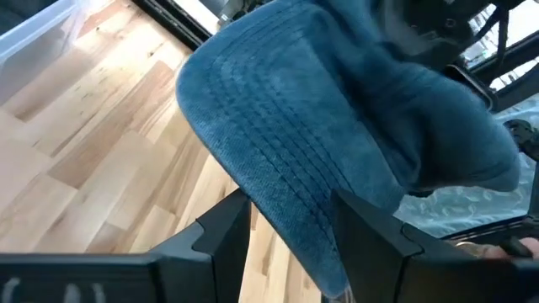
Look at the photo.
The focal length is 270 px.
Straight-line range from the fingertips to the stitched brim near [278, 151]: 0.021 metres.
